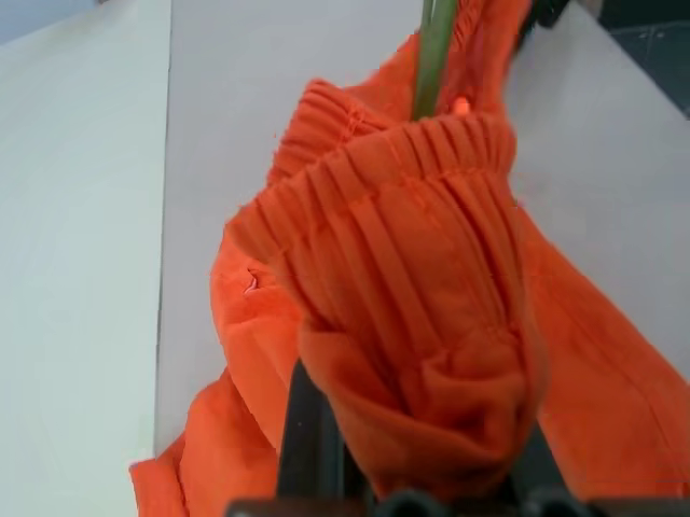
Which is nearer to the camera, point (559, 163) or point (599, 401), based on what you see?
point (599, 401)

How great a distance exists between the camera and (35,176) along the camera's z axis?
0.447 m

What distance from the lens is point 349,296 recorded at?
0.065 m

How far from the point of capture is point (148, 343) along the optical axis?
297 mm

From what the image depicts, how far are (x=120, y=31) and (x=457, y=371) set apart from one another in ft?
2.119

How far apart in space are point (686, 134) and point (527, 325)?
29.1 cm

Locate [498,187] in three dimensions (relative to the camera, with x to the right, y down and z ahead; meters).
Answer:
(0.025, -0.011, 0.070)

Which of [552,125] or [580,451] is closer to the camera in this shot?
[580,451]

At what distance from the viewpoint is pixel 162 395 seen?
0.894 ft

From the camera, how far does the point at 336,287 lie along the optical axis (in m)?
0.065

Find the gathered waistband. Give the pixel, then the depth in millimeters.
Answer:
[411,269], 63 millimeters

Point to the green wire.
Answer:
(437, 42)

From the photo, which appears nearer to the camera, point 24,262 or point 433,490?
point 433,490

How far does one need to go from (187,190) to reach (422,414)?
33.7 cm

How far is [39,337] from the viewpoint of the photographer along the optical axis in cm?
33.4

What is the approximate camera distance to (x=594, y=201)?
0.888 feet

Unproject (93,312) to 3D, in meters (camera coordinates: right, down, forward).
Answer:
(-0.199, 0.046, 0.329)

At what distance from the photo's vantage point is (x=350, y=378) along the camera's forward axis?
0.223 ft

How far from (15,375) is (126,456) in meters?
0.140
